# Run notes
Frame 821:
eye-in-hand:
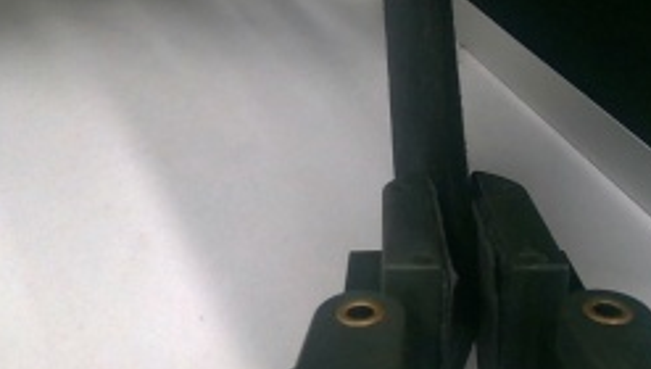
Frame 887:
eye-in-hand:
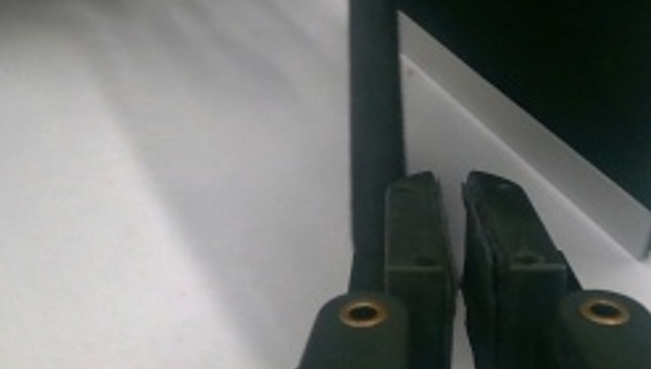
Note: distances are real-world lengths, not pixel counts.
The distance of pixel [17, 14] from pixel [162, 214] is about 16 centimetres.
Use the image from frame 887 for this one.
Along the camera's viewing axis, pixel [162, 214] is 20 centimetres out.
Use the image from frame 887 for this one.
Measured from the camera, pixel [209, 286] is 18 centimetres away.
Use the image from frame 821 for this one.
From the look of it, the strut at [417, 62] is 9 centimetres from the camera.
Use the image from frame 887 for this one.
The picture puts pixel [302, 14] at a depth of 27 centimetres.
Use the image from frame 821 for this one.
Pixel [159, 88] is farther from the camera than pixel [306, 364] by 15 centimetres.
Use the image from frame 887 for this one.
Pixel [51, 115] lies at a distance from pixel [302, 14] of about 11 centimetres.
